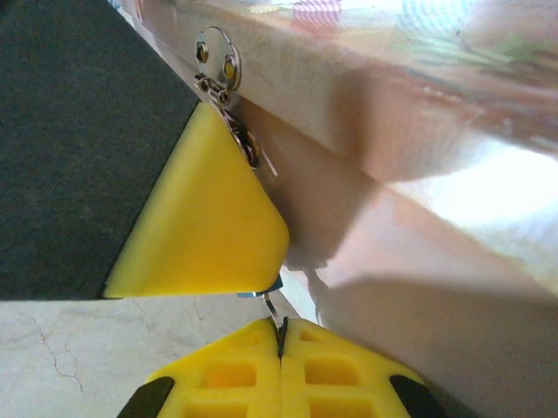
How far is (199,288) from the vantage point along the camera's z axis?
0.07 m

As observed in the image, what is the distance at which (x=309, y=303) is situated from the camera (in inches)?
3.96

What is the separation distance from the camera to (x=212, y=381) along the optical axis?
0.236 feet

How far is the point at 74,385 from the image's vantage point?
7.57 inches

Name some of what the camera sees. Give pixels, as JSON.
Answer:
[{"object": "key", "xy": [275, 315]}]

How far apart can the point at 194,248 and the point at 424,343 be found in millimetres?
45

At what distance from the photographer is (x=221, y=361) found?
71 millimetres

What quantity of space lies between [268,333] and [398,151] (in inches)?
2.14

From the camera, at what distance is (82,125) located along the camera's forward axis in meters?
0.05

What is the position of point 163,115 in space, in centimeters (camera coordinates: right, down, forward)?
(-1.9, -1.6, 5.8)

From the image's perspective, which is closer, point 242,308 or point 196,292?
point 196,292

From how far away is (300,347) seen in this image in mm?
75

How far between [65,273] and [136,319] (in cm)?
17.3

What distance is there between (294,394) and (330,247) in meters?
0.03

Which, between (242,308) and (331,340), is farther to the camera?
(242,308)

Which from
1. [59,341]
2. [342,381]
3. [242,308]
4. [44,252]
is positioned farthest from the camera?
[59,341]

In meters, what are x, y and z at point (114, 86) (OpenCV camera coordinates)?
(-0.025, -0.019, 0.053)

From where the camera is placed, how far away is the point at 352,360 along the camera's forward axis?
2.76 inches
